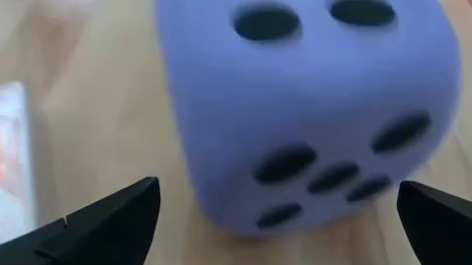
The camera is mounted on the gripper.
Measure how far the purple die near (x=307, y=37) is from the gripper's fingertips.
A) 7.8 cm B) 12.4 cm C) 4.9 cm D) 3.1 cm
C) 4.9 cm
